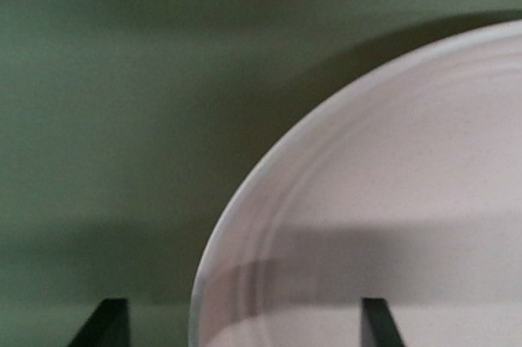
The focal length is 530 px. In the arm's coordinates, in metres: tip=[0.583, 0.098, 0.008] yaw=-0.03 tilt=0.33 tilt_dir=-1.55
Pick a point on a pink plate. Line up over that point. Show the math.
Pink plate: at (493, 198)
Spot straight below the gripper: (244, 317)
Gap right in the picture ~ 0.077 m
Gap up in the picture ~ 0.033 m
Picture right, in the arm's axes = (cos(yaw), sin(yaw)) = (cos(-0.03), sin(-0.03)) = (1.000, -0.030)
Picture up, in the arm's axes = (-sin(yaw), cos(yaw)) = (0.030, 1.000)
Move = gap right * picture right + gap up * picture up = 0.077 * (1.000, -0.030) + 0.033 * (0.030, 1.000) = (0.078, 0.031) m
Target = tip + move = (0.583, 0.098) + (0.078, 0.031) = (0.661, 0.129) m
Length of the move = sqrt(0.078**2 + 0.031**2) = 0.084 m
Lined up before the move (within 0.02 m)? 0.084 >= 0.02, so no
